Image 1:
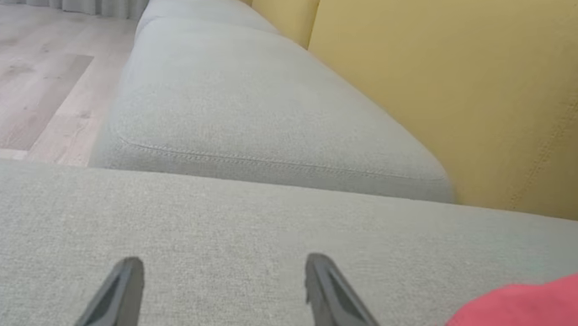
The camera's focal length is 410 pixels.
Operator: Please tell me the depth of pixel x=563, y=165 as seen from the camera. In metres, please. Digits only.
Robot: 0.650
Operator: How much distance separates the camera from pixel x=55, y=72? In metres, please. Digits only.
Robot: 1.816
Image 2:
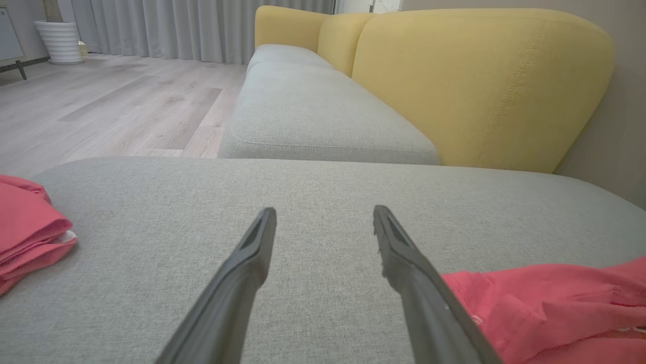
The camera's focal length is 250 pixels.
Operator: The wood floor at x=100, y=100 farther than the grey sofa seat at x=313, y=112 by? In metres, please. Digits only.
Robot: 0.904
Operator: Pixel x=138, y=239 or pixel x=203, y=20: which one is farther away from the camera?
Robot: pixel x=203, y=20
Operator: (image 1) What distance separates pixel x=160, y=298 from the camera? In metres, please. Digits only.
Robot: 0.230
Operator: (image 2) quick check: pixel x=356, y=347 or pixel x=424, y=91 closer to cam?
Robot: pixel x=356, y=347
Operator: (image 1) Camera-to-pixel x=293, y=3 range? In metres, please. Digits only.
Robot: 1.823
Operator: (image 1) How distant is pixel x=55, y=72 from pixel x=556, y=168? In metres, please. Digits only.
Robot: 1.905
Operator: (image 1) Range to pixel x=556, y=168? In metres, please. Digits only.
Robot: 0.652
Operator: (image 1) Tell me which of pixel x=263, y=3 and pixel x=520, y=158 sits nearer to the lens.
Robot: pixel x=520, y=158
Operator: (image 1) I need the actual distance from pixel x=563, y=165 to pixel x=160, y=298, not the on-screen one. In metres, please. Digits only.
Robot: 0.630
